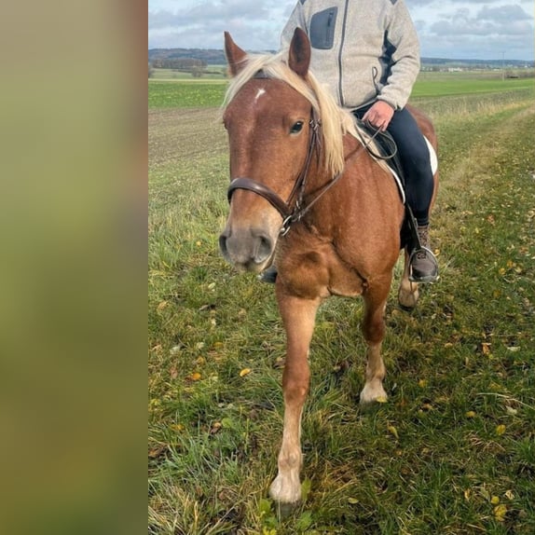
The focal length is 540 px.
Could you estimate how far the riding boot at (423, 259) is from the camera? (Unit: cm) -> Approximately 257 centimeters.
